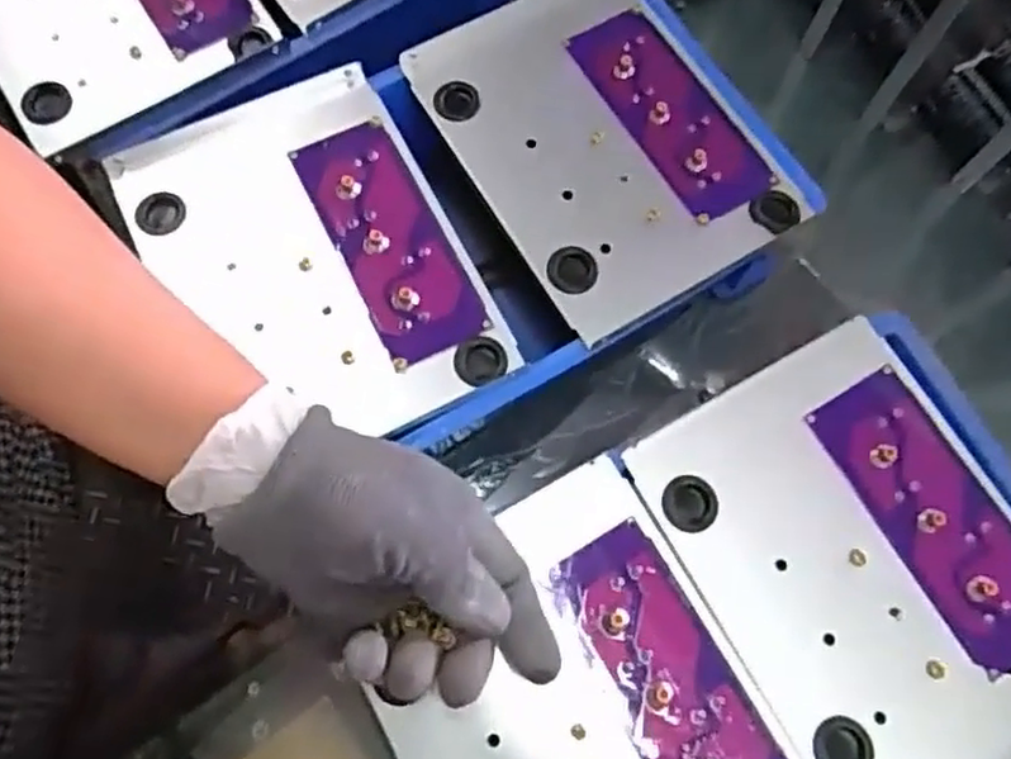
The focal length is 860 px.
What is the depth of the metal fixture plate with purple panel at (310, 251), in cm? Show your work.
Endpoints: (225, 110), (403, 429)
Physical size ≈ 18.9 cm
Size in the image = sqrt((403 - 225)^2 + (429 - 110)^2) = 365 px
Depth = focal length * physical size / size in the image = 860 * 18.9 / 365 = 44.5 cm
